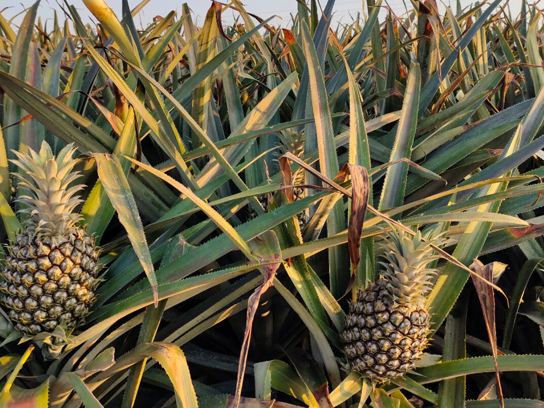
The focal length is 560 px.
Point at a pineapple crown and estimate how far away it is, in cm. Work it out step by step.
Position in the image: (49, 189)
Edges: (42, 143), (58, 237)
Span in pixels = sqrt((58 - 42)^2 + (237 - 143)^2) = 95 px
Actual span: about 13.9 cm
Distance from the camera = focal length * actual span / span in pixels = 560 * 13.9 / 95 = 81.9 cm
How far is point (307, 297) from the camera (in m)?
0.87
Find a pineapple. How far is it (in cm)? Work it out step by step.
Position in the image: (49, 247)
Edges: (48, 332), (49, 147)
Span in pixels = sqrt((49 - 48)^2 + (332 - 147)^2) = 185 px
Actual span: about 26.4 cm
Distance from the camera = focal length * actual span / span in pixels = 560 * 26.4 / 185 = 79.9 cm
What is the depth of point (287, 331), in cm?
106.8
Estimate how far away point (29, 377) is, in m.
0.83
